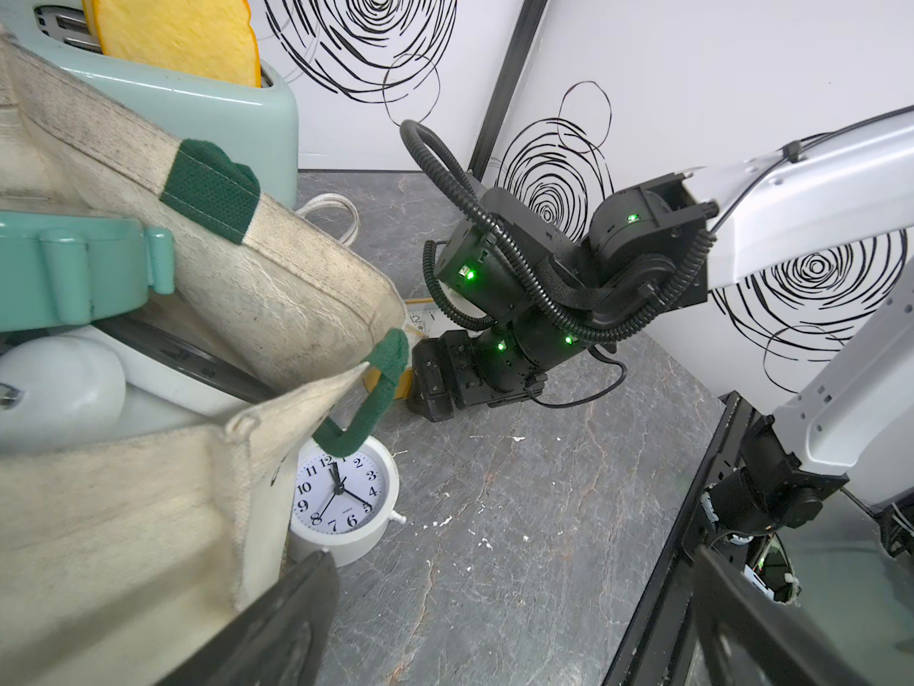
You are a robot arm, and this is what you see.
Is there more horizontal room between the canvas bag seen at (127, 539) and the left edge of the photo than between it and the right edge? no
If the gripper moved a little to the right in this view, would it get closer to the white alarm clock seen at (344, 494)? no
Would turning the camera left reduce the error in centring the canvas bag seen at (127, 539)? yes
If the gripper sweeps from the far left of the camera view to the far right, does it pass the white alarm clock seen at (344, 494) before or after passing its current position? before
